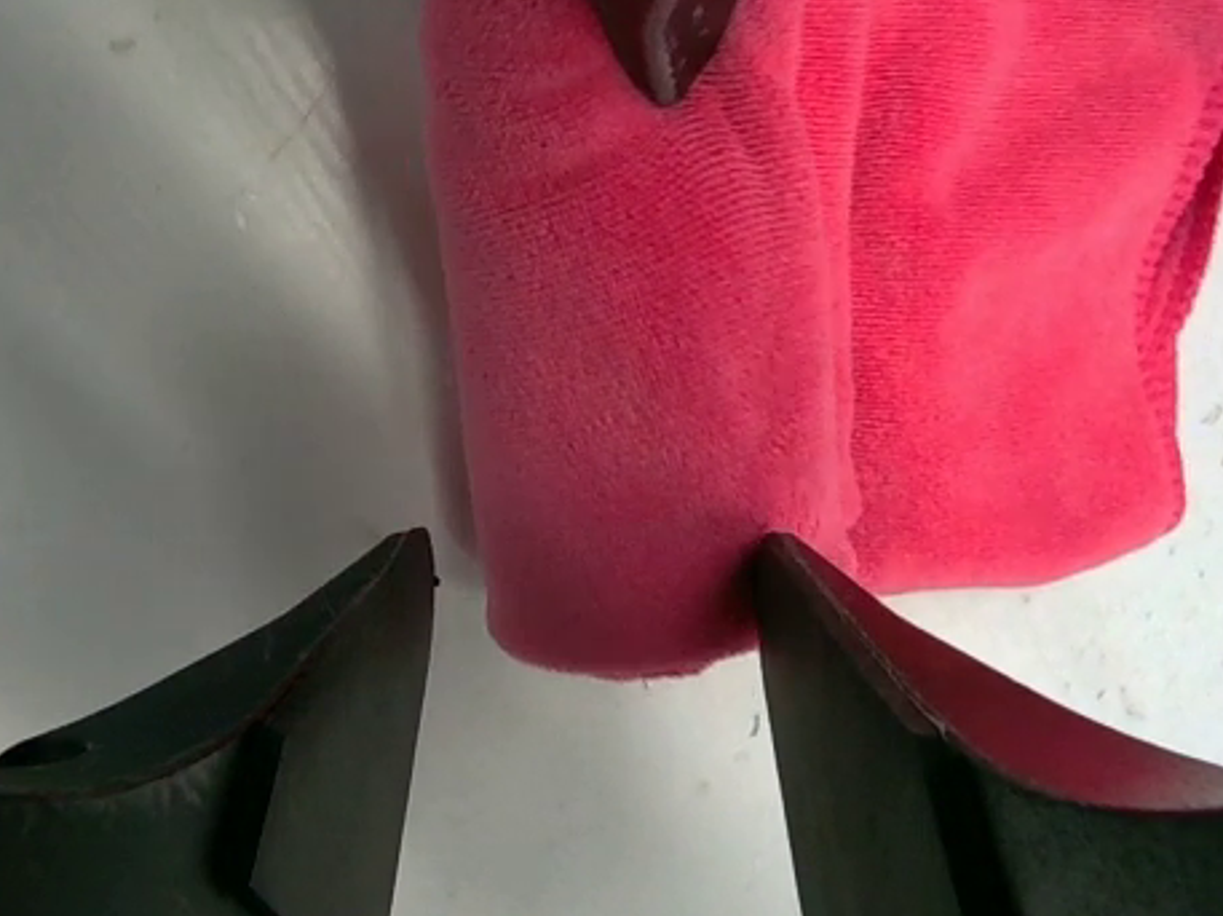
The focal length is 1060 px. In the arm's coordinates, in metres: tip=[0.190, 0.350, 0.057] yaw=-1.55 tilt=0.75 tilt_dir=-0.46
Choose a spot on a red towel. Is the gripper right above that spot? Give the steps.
Red towel: at (809, 266)
Spot straight below the gripper: (576, 545)
Error right in the image ≈ 0.034 m
Error up in the image ≈ 0.040 m
Image right, in the arm's axes = (cos(yaw), sin(yaw)) = (cos(-1.55), sin(-1.55)) = (0.021, -1.000)
Image up, in the arm's axes = (-sin(yaw), cos(yaw)) = (1.000, 0.021)
Move = error right * image right + error up * image up = 0.034 * (0.021, -1.000) + 0.040 * (1.000, 0.021) = (0.041, -0.033) m
Goal = tip + move = (0.190, 0.350) + (0.041, -0.033) = (0.231, 0.317) m
Distance to move = sqrt(0.041^2 + (-0.033)^2) = 0.053 m
Lined up (within 0.02 m)? 0.053 >= 0.02, so no
